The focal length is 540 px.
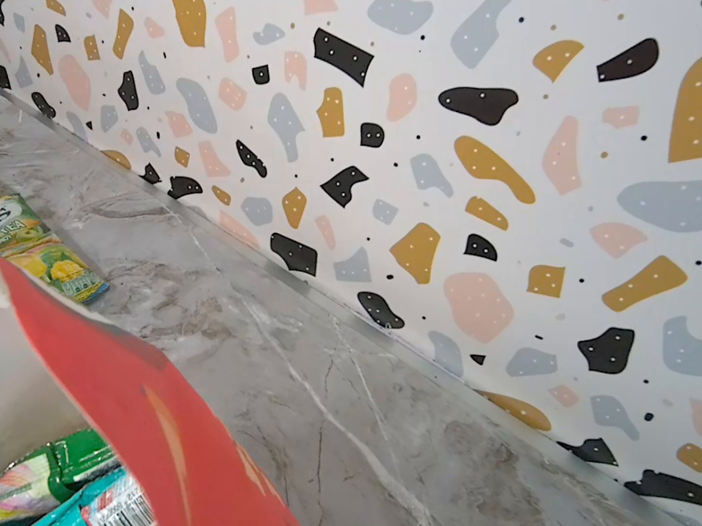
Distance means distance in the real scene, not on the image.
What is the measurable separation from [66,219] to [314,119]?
0.270 metres

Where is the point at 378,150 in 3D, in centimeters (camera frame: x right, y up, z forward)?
(1.7, 8.7, 47.7)

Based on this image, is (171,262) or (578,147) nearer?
(578,147)

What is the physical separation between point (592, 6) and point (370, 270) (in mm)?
248

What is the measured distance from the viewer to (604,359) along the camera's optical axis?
1.565 feet

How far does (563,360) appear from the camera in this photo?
1.610 ft

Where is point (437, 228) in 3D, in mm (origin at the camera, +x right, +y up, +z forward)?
(64, 26, 488)

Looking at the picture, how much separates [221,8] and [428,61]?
190 millimetres

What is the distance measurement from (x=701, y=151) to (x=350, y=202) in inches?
9.23

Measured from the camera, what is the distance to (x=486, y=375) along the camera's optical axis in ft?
1.740

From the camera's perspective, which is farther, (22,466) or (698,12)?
(698,12)

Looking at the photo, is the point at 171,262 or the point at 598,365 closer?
the point at 598,365

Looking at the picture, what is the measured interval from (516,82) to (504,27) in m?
0.035

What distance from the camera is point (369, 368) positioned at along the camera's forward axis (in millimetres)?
492

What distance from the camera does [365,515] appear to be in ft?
1.294

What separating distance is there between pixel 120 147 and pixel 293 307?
299 millimetres

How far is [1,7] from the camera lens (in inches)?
23.42

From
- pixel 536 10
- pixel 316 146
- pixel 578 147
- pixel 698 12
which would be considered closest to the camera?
pixel 698 12

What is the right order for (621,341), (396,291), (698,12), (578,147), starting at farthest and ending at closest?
(396,291), (621,341), (578,147), (698,12)

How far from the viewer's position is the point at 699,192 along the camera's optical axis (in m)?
0.400

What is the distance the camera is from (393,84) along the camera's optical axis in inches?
17.58

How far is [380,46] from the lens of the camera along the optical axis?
0.438 meters

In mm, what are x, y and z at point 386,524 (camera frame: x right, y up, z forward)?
(20, -172, 396)
